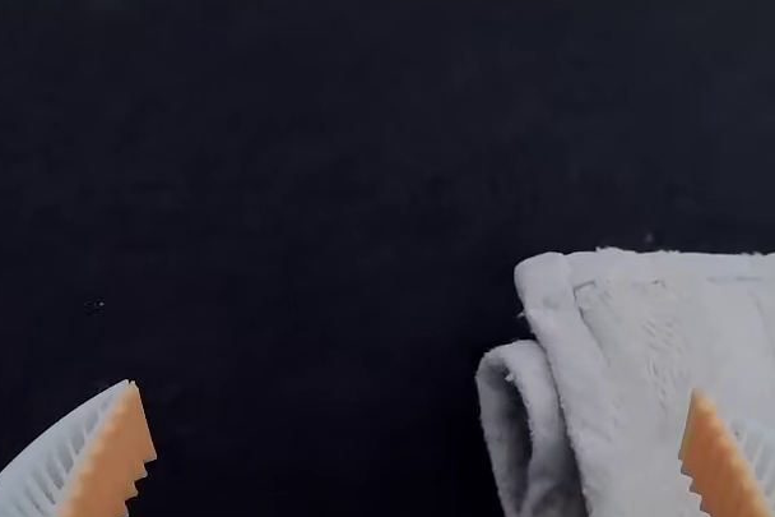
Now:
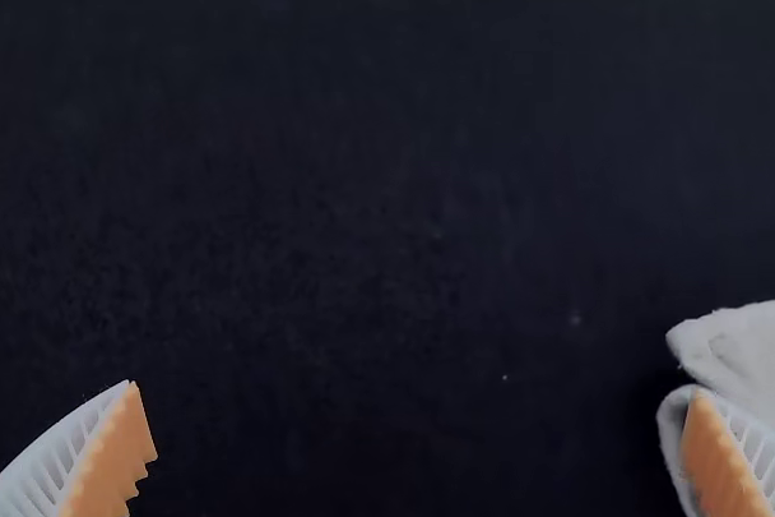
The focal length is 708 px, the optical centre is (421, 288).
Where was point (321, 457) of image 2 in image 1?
[373, 373]
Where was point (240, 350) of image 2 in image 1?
[283, 249]
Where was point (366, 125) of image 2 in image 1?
[427, 19]
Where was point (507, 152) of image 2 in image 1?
[576, 58]
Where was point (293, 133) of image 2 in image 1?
[349, 22]
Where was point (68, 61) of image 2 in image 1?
out of view
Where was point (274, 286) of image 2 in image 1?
[325, 180]
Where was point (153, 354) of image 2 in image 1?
[183, 251]
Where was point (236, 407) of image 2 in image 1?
[277, 313]
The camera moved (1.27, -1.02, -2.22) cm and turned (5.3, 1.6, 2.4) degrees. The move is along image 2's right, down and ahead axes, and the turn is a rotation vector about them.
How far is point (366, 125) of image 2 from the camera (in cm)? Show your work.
Same point in image 1: (427, 19)
Lens distortion: too large to triangulate
Depth by eye ≈ 25.4 cm
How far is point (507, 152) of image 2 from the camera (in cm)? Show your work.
Same point in image 1: (576, 58)
Lens distortion: too large to triangulate
Depth by eye ≈ 26.5 cm
